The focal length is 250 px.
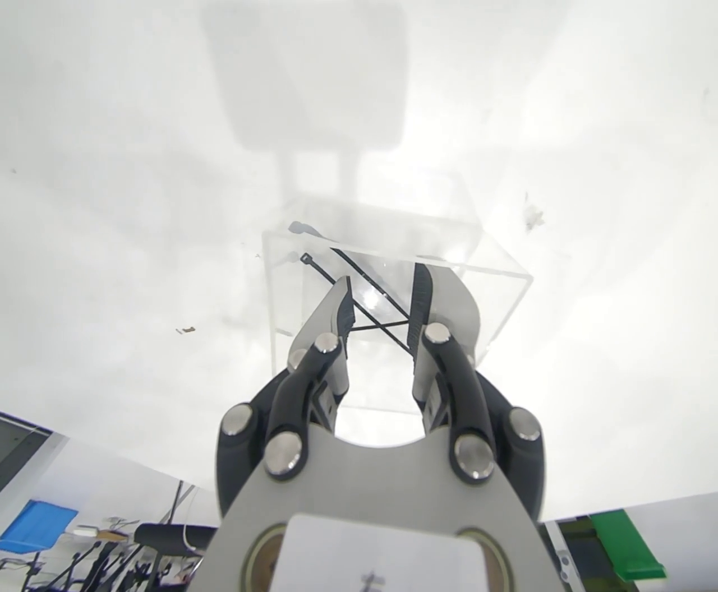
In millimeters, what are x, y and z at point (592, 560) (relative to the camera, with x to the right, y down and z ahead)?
(1237, 1655, 1443)

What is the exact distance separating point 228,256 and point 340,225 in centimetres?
6.1

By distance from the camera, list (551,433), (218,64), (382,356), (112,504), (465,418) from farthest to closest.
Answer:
(112,504) > (551,433) > (382,356) > (218,64) > (465,418)

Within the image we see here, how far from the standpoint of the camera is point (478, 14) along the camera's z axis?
82 millimetres

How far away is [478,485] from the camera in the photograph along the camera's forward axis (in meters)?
0.054

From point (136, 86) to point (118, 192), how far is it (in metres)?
0.046

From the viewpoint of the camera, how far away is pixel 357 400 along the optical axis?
197mm

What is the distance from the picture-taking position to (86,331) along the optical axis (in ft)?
0.507

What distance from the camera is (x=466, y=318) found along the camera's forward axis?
3.54 inches

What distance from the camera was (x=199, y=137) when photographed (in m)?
0.099

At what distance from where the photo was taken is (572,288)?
0.462 feet

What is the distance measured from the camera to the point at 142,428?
0.217m

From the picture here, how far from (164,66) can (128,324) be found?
14.4 centimetres

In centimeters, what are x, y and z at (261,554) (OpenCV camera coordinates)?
(-2.3, 5.3, 4.7)

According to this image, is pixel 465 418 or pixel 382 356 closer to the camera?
pixel 465 418

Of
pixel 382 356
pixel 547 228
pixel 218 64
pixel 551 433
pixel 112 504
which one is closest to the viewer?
pixel 218 64

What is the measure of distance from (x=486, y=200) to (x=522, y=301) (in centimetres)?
6.8

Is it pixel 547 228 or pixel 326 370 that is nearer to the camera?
pixel 326 370

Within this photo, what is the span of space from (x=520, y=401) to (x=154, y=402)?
28.8 centimetres

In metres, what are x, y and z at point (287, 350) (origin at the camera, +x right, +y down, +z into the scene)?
(-0.062, 0.049, 0.166)

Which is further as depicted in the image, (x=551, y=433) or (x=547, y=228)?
(x=551, y=433)

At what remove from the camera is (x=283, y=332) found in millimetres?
157

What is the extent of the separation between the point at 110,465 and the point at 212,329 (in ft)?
8.842
